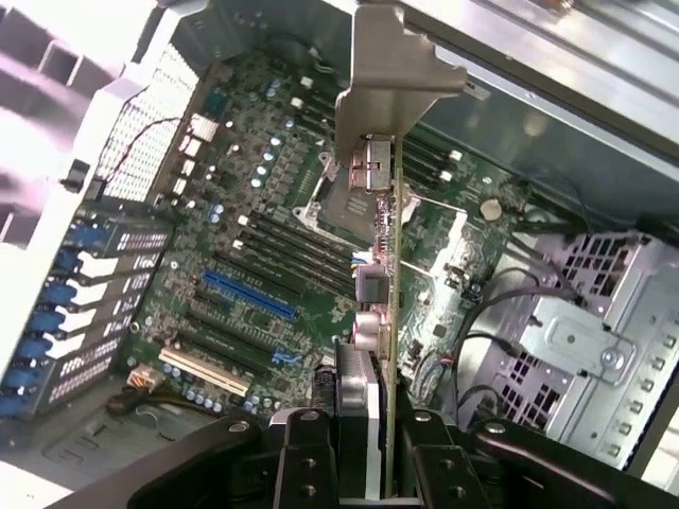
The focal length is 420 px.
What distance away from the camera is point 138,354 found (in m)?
0.390

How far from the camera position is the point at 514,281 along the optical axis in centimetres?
40.1

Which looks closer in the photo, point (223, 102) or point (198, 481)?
point (198, 481)

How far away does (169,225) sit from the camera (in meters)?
0.372

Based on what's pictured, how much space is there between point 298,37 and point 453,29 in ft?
0.438

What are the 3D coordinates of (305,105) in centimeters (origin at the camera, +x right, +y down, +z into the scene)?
(-3.0, -13.8, 37.4)

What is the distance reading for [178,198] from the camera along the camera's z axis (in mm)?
376

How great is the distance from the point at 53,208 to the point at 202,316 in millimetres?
179

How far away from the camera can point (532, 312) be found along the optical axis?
0.315m

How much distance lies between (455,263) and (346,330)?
0.119 m

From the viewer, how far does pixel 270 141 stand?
37.9 centimetres

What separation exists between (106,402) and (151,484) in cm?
30.9

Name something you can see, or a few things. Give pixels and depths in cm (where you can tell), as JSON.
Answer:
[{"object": "main board", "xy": [256, 212], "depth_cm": 37.3}, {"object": "silver cage", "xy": [578, 339], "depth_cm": 31.6}, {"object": "silver bracket", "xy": [398, 74], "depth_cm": 8.8}, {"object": "gpu", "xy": [392, 308]}]

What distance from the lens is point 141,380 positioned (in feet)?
1.193

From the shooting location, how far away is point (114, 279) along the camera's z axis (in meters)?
0.315

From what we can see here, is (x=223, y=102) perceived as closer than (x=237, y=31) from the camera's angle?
No

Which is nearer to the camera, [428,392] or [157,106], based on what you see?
[157,106]

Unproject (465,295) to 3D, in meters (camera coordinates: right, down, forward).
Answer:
(0.119, 0.034, 0.392)
